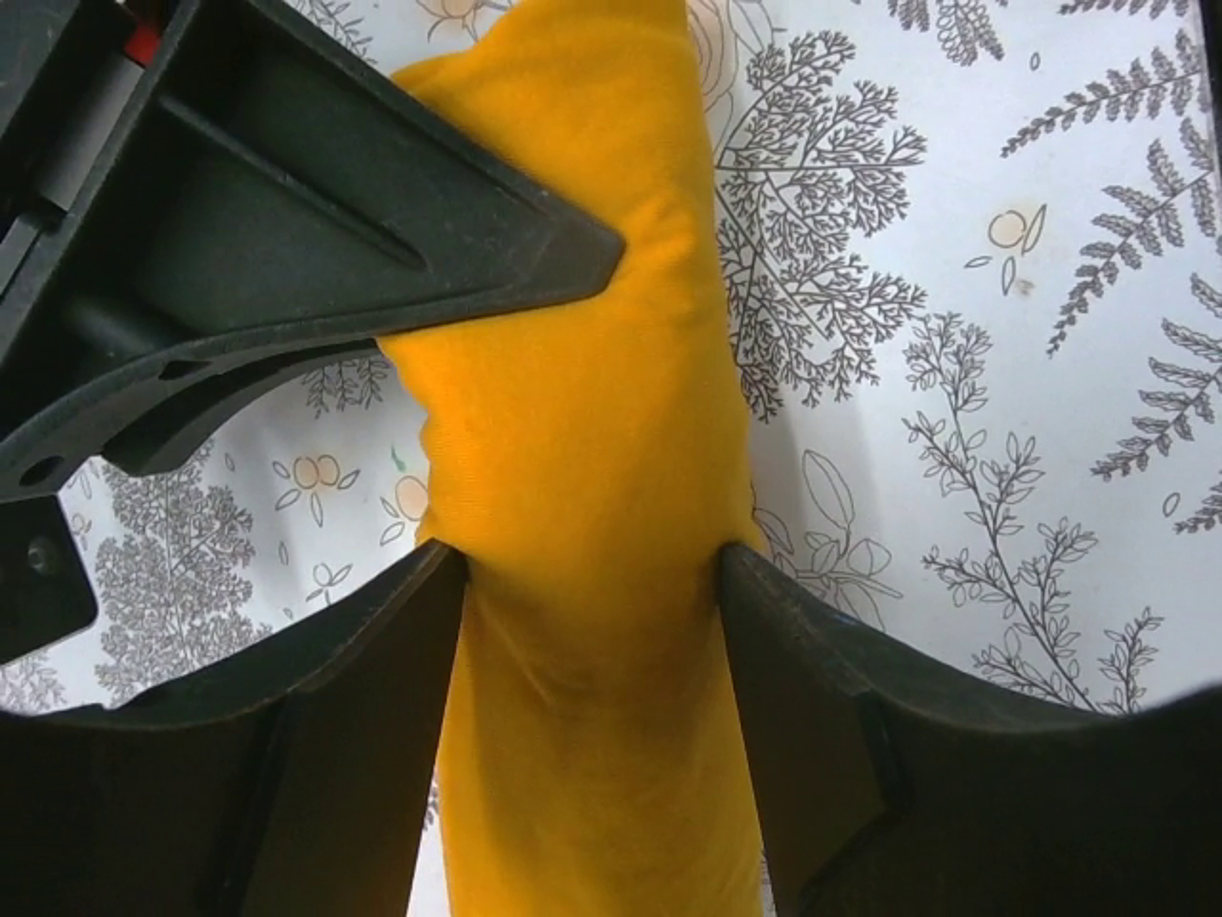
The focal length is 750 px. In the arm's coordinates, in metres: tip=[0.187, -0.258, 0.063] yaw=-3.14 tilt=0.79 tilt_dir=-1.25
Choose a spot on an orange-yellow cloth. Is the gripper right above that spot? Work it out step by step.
Orange-yellow cloth: pixel (587, 425)
Spot straight below the gripper: (589, 555)
Offset right in the image: about 0.001 m
Offset up in the image: about 0.026 m
Image right, in the arm's axes = (cos(yaw), sin(yaw)) = (cos(-3.14), sin(-3.14)) = (-1.000, -0.002)
Image up, in the arm's axes = (-sin(yaw), cos(yaw)) = (0.002, -1.000)
Move = offset right * image right + offset up * image up = 0.001 * (-1.000, -0.002) + 0.026 * (0.002, -1.000) = (-0.001, -0.026) m
New position = tip + move = (0.187, -0.258) + (-0.001, -0.026) = (0.186, -0.284) m
Length of the move = sqrt((-0.001)^2 + (-0.026)^2) = 0.026 m
Lined up (within 0.02 m)? 0.026 >= 0.02, so no
